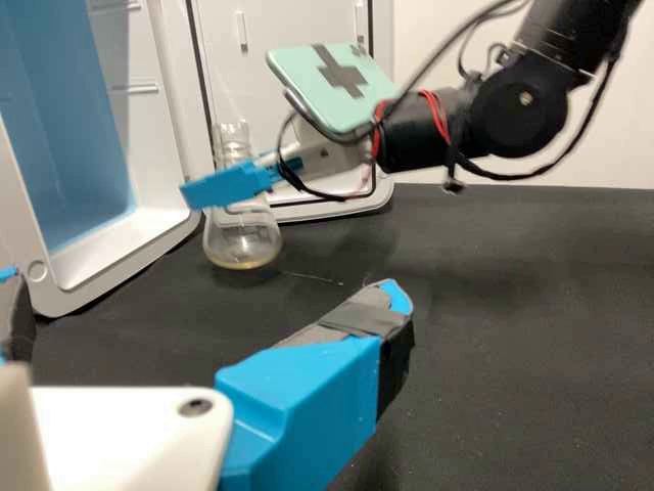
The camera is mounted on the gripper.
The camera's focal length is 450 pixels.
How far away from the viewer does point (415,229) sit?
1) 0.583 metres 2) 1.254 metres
1) 0.583 metres
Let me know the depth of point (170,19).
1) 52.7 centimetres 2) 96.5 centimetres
1) 52.7 centimetres
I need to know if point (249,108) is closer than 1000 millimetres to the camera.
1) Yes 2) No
1) Yes
